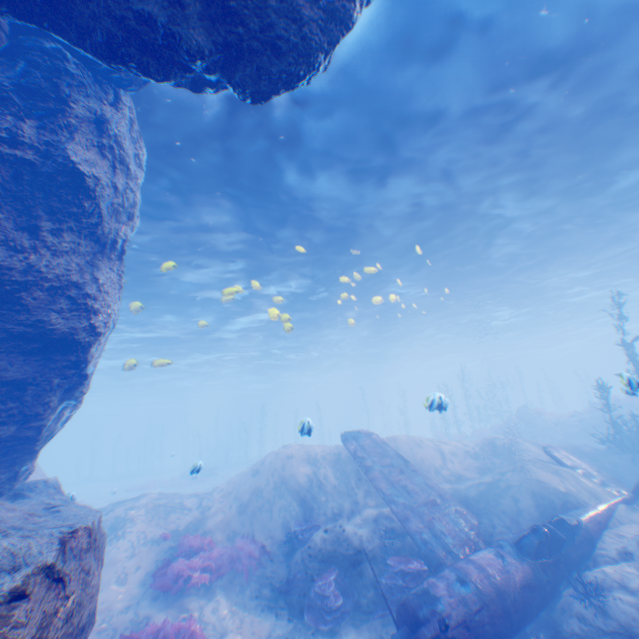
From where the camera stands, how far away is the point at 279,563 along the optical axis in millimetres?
10539

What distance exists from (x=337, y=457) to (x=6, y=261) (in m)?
12.9

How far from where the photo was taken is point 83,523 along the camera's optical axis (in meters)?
5.03

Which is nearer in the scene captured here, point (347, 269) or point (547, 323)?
point (347, 269)

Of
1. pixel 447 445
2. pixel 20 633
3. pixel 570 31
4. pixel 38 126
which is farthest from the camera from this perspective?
pixel 447 445

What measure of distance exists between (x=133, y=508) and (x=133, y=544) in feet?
7.86

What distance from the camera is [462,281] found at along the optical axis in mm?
22953

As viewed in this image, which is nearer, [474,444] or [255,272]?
[474,444]

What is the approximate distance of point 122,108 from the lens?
7.10 metres

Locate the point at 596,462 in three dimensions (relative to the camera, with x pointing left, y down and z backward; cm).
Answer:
(-1165, 602, -1343)

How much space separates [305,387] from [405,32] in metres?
75.3

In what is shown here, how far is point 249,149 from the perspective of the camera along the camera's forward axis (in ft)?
33.0

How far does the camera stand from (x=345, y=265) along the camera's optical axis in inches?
726

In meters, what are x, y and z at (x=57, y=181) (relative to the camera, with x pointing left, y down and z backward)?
(5.06, -2.67, -6.17)

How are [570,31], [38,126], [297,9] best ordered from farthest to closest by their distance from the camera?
[570,31]
[38,126]
[297,9]

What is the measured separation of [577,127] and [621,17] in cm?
347

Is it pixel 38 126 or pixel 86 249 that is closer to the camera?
pixel 38 126

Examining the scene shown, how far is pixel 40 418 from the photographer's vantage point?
711 cm

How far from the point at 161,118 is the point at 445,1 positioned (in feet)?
24.5

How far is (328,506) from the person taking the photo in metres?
12.4

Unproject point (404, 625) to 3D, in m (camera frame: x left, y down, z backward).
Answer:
(-1.75, 6.29, -6.57)

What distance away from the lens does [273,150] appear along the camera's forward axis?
10.2 m

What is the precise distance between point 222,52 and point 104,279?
5.59 metres
